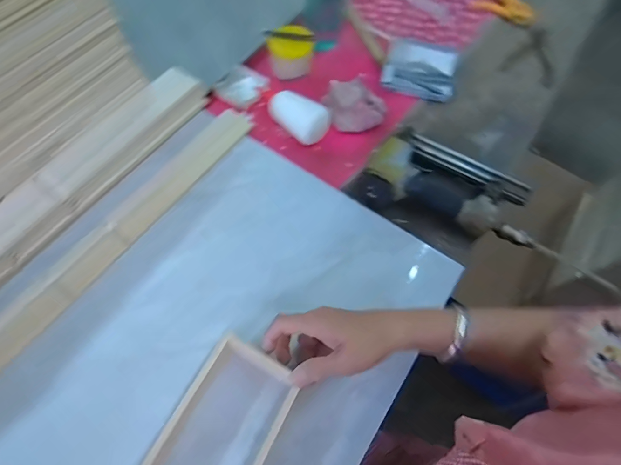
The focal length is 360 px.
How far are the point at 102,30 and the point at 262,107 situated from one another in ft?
0.879

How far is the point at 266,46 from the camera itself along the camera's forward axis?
0.651 metres

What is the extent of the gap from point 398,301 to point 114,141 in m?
0.467

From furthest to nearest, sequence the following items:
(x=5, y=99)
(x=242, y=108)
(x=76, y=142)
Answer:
1. (x=242, y=108)
2. (x=76, y=142)
3. (x=5, y=99)

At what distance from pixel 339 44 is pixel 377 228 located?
17.04 inches

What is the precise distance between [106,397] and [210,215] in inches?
10.99

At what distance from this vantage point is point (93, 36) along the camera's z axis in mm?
477

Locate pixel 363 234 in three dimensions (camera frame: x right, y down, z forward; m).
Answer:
(0.075, 0.002, 0.538)

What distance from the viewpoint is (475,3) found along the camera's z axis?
838mm

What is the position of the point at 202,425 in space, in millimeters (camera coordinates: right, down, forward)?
(-125, 224, 412)

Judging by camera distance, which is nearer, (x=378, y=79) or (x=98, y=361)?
(x=98, y=361)

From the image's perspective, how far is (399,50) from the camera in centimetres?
72.9

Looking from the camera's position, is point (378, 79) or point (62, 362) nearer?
point (62, 362)

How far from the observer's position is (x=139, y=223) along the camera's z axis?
0.531m

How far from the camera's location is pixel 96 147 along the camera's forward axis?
508 mm

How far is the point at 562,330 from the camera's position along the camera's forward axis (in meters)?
0.335

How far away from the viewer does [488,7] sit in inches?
32.90

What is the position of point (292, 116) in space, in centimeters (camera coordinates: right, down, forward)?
(-3.1, -18.9, 59.4)

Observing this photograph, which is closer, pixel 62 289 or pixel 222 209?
pixel 62 289

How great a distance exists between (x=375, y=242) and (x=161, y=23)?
64.3 centimetres

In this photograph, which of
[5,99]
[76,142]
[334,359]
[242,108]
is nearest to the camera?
[334,359]

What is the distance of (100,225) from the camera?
503mm

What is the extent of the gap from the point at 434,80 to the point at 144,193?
1.859 ft
